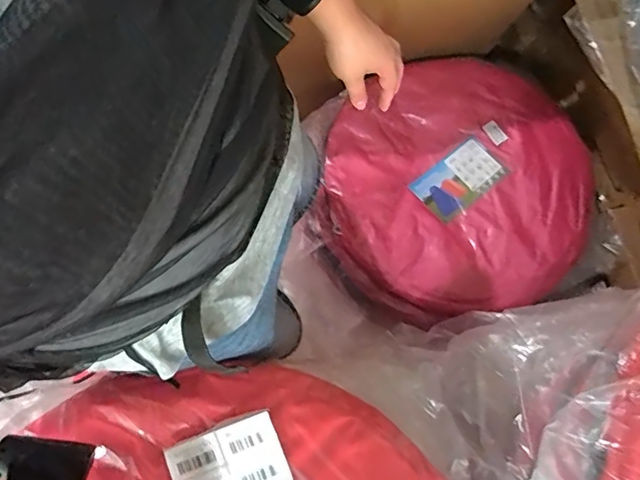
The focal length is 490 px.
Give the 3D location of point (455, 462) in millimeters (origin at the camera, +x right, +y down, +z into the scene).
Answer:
(141, 233, 525)

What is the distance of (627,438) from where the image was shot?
0.440 metres

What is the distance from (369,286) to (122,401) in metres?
0.588

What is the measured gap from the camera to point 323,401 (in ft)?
1.608

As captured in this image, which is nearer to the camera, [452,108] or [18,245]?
[18,245]

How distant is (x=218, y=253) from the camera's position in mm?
306

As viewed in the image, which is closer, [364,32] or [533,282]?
[364,32]

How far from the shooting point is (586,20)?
898mm

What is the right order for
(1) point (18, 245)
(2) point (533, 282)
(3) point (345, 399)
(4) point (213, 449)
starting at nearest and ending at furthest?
(1) point (18, 245) < (4) point (213, 449) < (3) point (345, 399) < (2) point (533, 282)

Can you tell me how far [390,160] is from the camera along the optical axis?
39.86 inches

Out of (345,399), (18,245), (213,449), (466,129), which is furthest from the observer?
(466,129)

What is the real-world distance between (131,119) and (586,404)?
46.2 cm

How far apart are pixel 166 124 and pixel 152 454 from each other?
0.367 m

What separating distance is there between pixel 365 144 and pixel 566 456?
688 millimetres

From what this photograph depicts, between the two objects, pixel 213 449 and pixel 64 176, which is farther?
pixel 213 449

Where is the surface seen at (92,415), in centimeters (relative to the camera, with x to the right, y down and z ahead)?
(-20.9, 16.1, 44.5)

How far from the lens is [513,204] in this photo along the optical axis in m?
1.003

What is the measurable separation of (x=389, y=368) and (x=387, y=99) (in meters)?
0.309

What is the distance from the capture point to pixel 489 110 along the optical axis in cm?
105.2

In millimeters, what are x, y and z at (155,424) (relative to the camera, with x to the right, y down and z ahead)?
(-155, 172, 457)

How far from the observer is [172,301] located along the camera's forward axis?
0.997ft

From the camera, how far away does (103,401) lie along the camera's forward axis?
450 mm

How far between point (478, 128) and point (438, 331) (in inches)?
21.65
